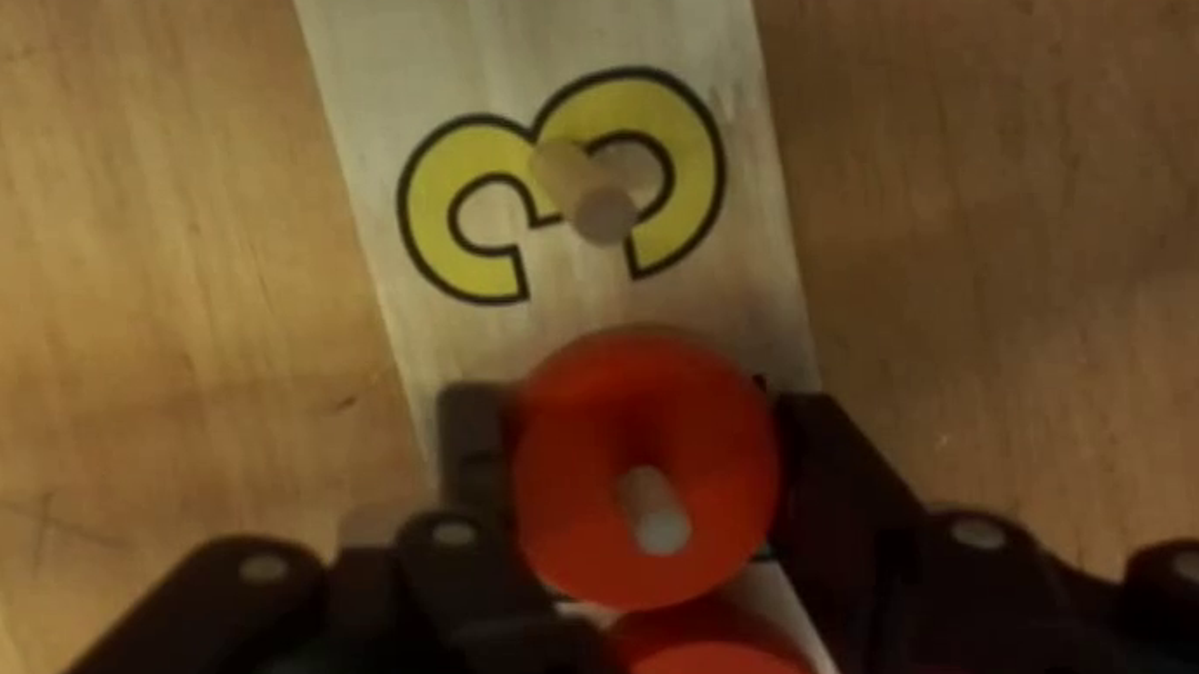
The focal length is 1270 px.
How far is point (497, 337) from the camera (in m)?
0.18
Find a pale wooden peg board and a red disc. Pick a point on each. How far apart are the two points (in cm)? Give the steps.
Pale wooden peg board: pixel (463, 13), depth ≈ 16.3 cm
Red disc: pixel (633, 400), depth ≈ 16.2 cm
Difference across the image ≈ 5.4 cm
Depth difference = 16.3 - 16.2 = 0.1 cm
Straight-line distance = √(difference across the image² + depth difference²) = √(5.4² + 0.1²) = 5.4 cm
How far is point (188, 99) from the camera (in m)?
0.17
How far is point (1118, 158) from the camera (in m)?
0.17
